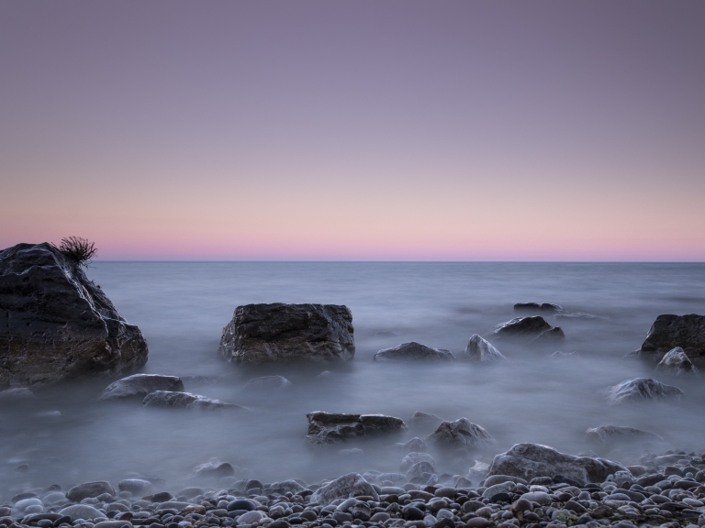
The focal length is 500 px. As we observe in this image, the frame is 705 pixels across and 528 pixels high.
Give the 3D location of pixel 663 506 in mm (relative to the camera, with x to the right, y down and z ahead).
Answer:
(1926, 1506, 3023)

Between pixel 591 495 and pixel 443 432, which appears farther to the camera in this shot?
pixel 443 432

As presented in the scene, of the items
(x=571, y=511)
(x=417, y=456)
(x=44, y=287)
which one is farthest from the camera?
(x=44, y=287)

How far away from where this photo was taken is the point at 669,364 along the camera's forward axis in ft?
25.5

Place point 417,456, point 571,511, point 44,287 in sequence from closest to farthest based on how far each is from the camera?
point 571,511
point 417,456
point 44,287

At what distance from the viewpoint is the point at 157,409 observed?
6.30 meters

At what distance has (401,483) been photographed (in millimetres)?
4104

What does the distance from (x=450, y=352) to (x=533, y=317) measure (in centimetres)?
274

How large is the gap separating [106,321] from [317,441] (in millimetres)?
4503

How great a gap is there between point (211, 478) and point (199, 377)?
12.7ft

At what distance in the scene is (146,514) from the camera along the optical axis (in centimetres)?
346

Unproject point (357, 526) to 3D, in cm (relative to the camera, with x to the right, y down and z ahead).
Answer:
(3, 156, 299)

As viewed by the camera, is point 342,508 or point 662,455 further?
point 662,455

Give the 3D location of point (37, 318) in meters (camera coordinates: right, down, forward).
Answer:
(-4.42, 0.77, 7.34)

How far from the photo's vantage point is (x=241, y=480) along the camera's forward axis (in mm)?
4353

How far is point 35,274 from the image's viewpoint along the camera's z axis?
7797 millimetres

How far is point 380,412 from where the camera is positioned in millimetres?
6419

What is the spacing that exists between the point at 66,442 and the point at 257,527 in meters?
3.34

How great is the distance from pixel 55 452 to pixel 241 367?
3701 mm

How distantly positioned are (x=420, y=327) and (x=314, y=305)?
531 centimetres

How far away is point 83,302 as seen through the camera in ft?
25.5

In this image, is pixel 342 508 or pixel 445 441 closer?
pixel 342 508

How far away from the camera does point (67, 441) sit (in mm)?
5421
